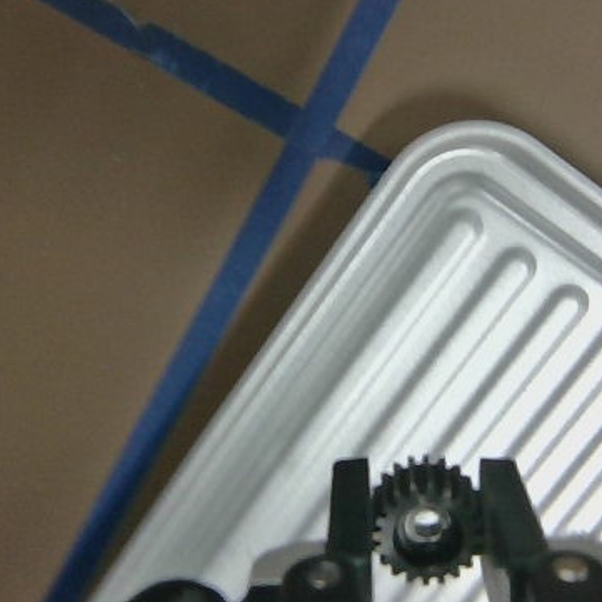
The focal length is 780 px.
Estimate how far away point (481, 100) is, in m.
0.22
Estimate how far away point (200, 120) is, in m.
0.21
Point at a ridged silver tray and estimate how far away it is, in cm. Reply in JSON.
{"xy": [494, 311], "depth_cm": 23.0}
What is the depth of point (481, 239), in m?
0.23
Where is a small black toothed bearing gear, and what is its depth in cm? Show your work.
Location: (427, 522)
Edges: (427, 459), (427, 581)
Apparent size = 581 − 459 = 122 px
Actual size ≈ 2.2 cm
Depth = focal length × actual size ÷ apparent size = 780 × 2.2 ÷ 122 = 14.1 cm
